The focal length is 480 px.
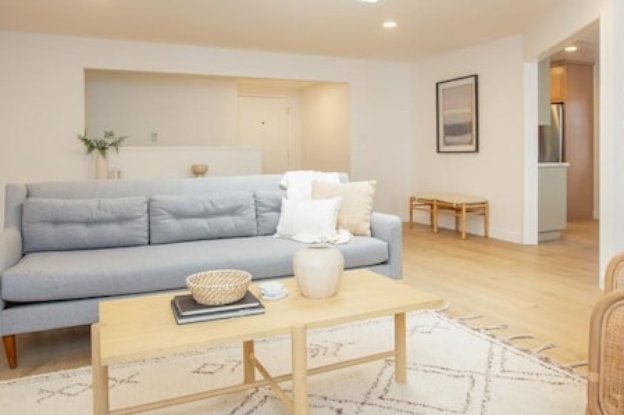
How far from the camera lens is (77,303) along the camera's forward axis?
2403 mm

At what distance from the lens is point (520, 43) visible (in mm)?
5017

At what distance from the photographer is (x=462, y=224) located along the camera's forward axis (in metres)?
5.57

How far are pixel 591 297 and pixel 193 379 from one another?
2.66m

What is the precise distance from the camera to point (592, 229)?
6049 mm

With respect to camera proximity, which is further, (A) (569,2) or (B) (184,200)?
(A) (569,2)

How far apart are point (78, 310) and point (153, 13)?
2879 millimetres

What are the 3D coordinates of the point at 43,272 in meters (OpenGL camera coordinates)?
(-1.28, -0.31, -2.35)

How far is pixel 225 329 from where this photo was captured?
1.57m

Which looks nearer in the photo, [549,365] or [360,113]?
[549,365]

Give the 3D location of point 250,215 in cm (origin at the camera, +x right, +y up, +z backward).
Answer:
(-41, -5, -325)

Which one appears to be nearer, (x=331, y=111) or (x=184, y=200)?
(x=184, y=200)

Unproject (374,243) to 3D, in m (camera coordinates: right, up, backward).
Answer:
(0.40, -0.22, -3.07)

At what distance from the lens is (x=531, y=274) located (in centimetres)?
393

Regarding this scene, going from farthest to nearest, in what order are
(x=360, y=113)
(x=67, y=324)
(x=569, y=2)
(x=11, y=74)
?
(x=360, y=113) → (x=11, y=74) → (x=569, y=2) → (x=67, y=324)

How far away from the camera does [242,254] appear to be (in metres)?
2.75

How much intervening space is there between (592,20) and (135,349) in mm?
3691

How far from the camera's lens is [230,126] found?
22.9 ft

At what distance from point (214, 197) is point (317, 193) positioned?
0.70m

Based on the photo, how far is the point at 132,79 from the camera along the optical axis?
6.42m

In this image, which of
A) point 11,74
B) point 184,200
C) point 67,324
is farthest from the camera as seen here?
point 11,74

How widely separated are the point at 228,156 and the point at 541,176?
3.74 meters

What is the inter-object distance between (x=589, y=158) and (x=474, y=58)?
272cm
